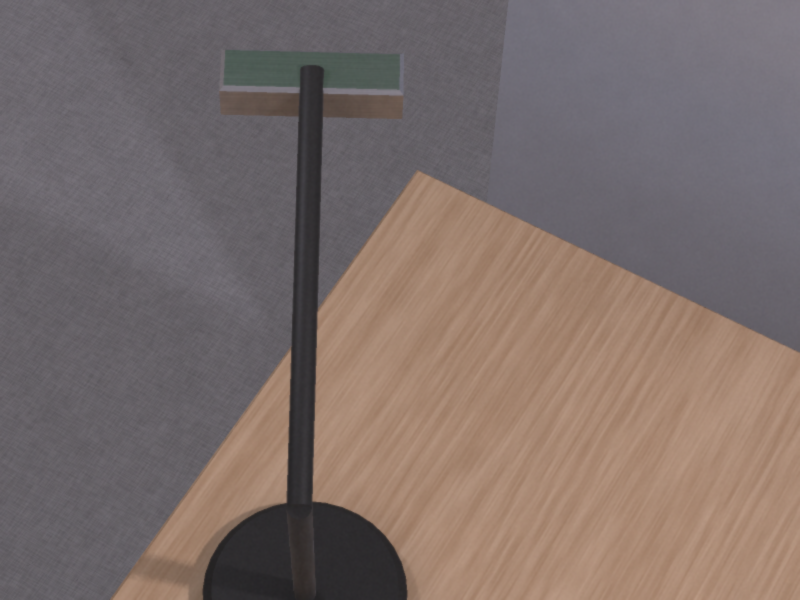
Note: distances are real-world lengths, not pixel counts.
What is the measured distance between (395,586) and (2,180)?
4.670 ft

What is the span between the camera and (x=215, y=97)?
8.651 ft

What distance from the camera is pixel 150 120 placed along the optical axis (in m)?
2.615

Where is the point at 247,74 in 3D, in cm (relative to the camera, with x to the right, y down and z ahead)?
(-7.5, -11.0, 110.3)

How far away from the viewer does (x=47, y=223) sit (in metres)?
2.531

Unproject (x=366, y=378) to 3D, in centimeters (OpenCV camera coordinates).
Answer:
(-2.0, 4.7, 133.8)

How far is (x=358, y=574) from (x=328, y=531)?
0.103 feet

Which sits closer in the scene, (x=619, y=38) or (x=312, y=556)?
(x=312, y=556)

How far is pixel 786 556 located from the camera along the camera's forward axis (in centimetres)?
128.1

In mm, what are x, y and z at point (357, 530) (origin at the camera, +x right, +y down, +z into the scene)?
(-24, 129, 1262)

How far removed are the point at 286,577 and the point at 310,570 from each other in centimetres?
9.2

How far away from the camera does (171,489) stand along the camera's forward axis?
2.351 m

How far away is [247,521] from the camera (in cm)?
126.4

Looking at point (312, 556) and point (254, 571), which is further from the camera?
point (254, 571)

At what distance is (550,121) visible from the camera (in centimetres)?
155.4

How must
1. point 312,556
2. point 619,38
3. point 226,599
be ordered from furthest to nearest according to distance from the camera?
point 619,38 > point 226,599 > point 312,556

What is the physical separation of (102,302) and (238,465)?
119.9 cm

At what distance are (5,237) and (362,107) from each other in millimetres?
1470

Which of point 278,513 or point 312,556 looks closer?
point 312,556

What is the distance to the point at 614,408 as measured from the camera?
4.369 ft

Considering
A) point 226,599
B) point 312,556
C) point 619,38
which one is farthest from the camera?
point 619,38

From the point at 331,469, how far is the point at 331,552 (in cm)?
6.5

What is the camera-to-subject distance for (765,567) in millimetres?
1277
